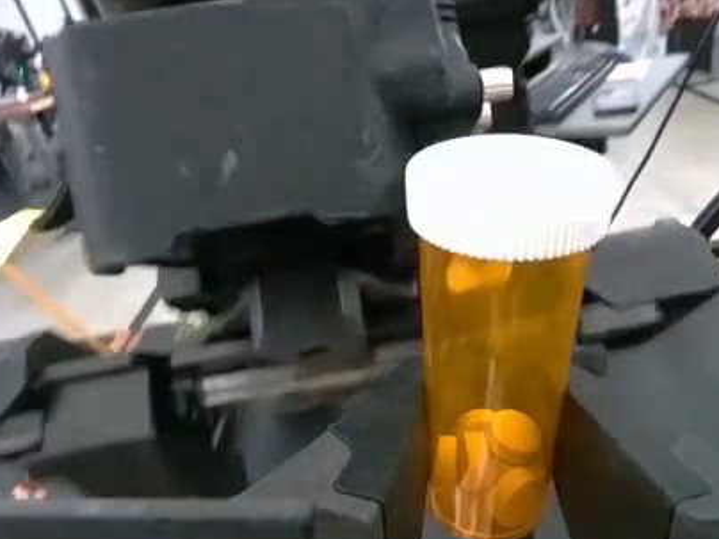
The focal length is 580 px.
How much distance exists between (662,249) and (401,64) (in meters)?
0.073

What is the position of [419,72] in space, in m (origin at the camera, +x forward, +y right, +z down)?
(0.082, 0.009, -0.028)

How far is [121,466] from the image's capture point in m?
0.120

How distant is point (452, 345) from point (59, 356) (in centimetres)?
9.3

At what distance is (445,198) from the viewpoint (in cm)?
6.8

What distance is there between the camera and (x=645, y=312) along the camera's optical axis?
0.114 m

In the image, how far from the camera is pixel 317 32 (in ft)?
0.271

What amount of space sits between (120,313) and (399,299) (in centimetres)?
305.8

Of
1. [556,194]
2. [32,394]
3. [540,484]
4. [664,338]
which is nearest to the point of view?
[556,194]

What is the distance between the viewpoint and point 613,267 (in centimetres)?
11.7

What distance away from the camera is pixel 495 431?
0.265ft

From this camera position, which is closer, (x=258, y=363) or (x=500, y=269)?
(x=500, y=269)

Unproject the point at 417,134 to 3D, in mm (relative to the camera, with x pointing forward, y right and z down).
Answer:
(91, 9, -21)

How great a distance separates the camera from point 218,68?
8.2 cm

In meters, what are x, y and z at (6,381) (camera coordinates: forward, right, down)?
(0.121, -0.069, 0.022)

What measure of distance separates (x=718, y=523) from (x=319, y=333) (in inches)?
3.17

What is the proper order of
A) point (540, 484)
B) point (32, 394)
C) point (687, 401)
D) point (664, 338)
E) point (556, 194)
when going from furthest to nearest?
point (664, 338) > point (687, 401) > point (32, 394) > point (540, 484) > point (556, 194)

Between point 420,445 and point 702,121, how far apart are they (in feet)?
14.160

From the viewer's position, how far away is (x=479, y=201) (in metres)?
0.066

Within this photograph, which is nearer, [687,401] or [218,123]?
[218,123]

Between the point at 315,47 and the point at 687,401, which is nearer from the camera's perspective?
the point at 315,47

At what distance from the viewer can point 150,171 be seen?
8.6 cm

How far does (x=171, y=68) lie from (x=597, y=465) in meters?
0.079
